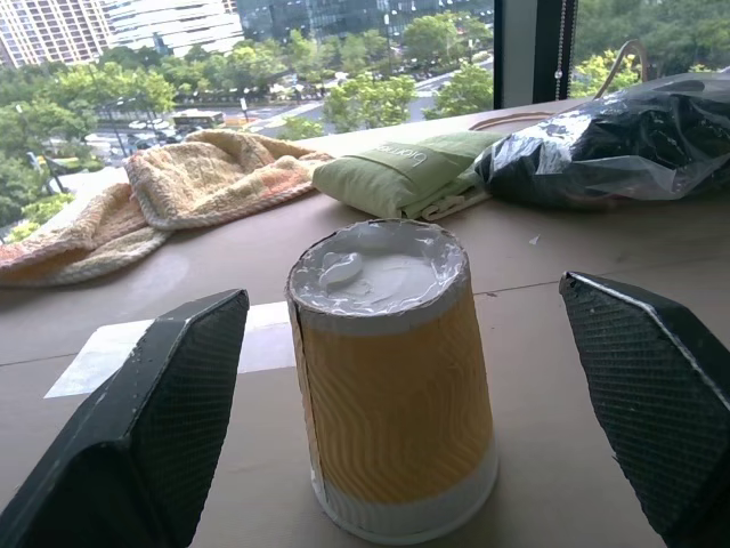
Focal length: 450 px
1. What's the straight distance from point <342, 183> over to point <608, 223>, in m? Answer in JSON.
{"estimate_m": 0.202}
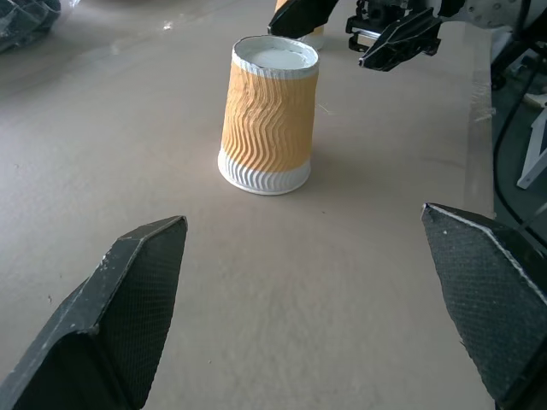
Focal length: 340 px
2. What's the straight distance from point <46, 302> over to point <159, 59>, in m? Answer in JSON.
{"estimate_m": 0.285}
